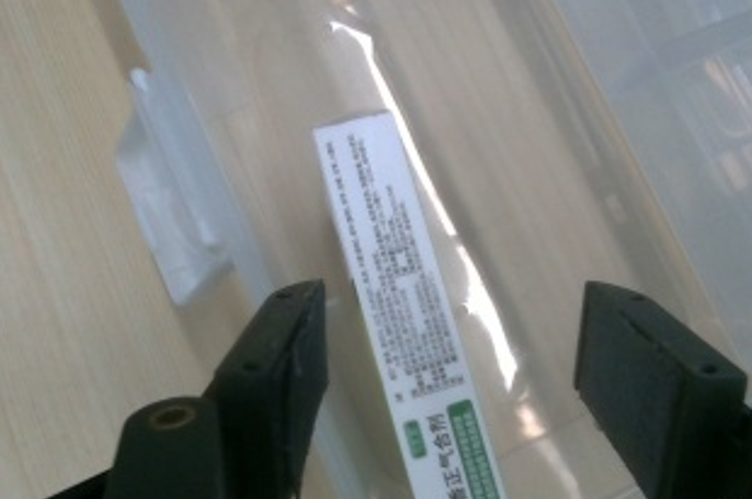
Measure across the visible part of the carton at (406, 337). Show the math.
Actual size ≈ 2.6 cm
Opposite edges: (372, 347), (454, 324)
Size in pixels = √((454 − 372)² + (347 − 324)²) = 85 px
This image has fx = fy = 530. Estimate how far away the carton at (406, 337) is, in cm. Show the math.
Distance from the camera = focal length × actual size ÷ size in pixels = 530 × 2.6 ÷ 85 = 16.2 cm
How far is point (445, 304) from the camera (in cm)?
16.4
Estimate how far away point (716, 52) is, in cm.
28.9
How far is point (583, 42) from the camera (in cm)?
28.4
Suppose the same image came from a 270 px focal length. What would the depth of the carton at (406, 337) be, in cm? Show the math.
Distance from the camera = focal length × actual size ÷ size in pixels = 270 × 2.6 ÷ 85 = 8.3 cm
